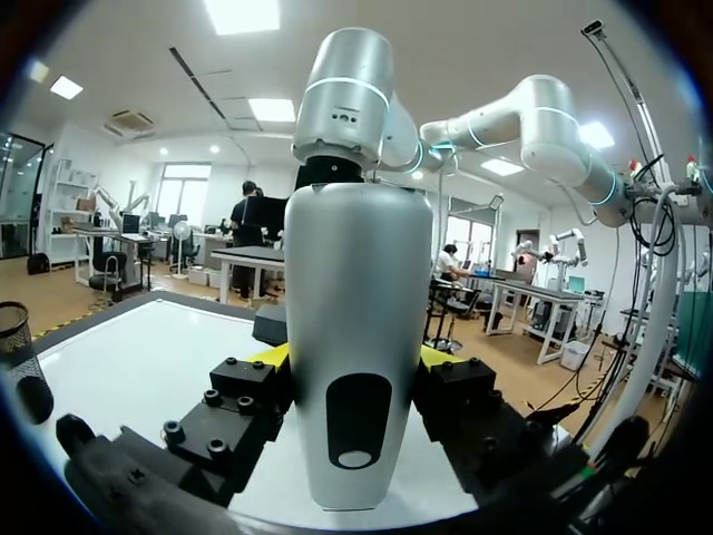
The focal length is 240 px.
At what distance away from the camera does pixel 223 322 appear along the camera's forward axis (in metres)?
0.409

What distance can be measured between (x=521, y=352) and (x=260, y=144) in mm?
5195

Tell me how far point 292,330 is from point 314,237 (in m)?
0.037

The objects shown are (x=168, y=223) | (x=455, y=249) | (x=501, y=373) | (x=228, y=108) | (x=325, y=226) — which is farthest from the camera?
(x=168, y=223)

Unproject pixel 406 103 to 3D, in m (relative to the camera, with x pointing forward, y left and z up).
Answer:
(2.243, -0.578, 1.814)

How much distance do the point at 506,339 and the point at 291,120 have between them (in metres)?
4.303

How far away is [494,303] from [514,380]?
1419 millimetres

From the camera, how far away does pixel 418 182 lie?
483.7 cm

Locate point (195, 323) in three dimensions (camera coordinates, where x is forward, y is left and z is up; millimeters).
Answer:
(368, 311, -124)

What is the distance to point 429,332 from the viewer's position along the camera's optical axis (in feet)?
8.863

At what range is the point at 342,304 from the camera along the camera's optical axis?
0.072 metres

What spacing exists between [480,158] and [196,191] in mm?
6112

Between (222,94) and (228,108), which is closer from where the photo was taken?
(222,94)

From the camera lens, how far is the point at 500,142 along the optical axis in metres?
0.410

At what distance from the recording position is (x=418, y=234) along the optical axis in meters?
0.076

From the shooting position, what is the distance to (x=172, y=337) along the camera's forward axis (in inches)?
11.38

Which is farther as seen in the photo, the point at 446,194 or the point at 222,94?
the point at 446,194

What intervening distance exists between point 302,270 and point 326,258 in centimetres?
1.1

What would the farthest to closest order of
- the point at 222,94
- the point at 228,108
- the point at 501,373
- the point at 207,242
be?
1. the point at 207,242
2. the point at 228,108
3. the point at 222,94
4. the point at 501,373

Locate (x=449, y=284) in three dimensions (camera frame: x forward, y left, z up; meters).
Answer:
(2.057, -0.866, -0.229)

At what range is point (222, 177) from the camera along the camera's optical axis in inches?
184.48

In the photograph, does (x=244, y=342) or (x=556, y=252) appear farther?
(x=556, y=252)

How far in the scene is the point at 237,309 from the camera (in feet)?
1.668
